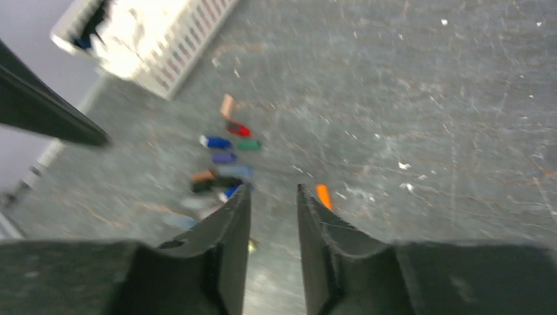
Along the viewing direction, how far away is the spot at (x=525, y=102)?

Its depth is about 0.307m.

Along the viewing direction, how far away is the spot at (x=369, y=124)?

Its depth is about 0.346m.

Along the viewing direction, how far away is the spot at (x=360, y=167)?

Its depth is about 0.332m.

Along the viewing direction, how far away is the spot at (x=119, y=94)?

Its depth is about 0.482m.

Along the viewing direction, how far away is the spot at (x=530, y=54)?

Its depth is about 0.322m.

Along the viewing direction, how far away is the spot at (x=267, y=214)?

Its depth is about 0.343m.

